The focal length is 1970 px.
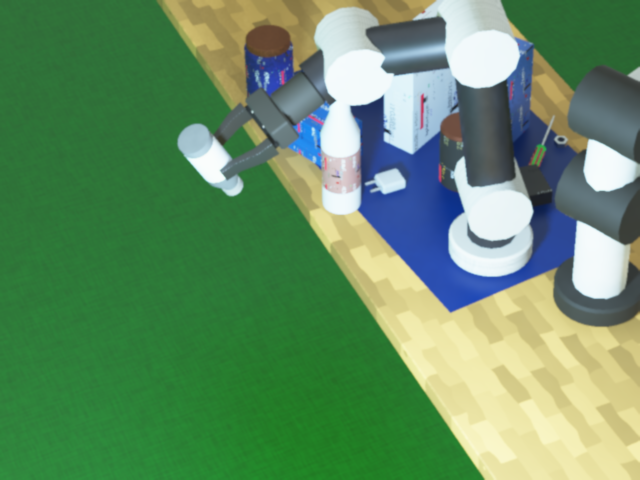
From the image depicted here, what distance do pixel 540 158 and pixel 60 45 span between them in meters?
1.659

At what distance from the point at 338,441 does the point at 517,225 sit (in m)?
0.798

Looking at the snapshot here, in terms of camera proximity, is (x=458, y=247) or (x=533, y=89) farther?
(x=533, y=89)

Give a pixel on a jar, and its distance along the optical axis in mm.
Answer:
[268, 58], 3158 mm

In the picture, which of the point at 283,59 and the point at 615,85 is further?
the point at 283,59

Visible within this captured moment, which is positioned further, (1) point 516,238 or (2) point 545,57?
(2) point 545,57

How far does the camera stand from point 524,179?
10.108 feet

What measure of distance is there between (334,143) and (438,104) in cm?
26.9

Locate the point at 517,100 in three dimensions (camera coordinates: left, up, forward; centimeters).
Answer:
(-31.4, 22.2, 313.8)

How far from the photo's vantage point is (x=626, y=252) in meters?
2.827

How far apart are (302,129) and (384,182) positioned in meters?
0.161

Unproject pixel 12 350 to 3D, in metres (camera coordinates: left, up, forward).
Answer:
(0.584, -0.210, 3.747)

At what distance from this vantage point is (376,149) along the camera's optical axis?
318.5cm

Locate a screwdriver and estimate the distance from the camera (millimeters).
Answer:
(540, 149), 3148 millimeters

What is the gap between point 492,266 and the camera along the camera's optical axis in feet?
9.637

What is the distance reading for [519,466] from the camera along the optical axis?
267.6 cm

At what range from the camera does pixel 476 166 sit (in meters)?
2.848

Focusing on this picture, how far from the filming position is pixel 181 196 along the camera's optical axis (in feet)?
13.350

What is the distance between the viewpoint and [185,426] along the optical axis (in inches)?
141.37
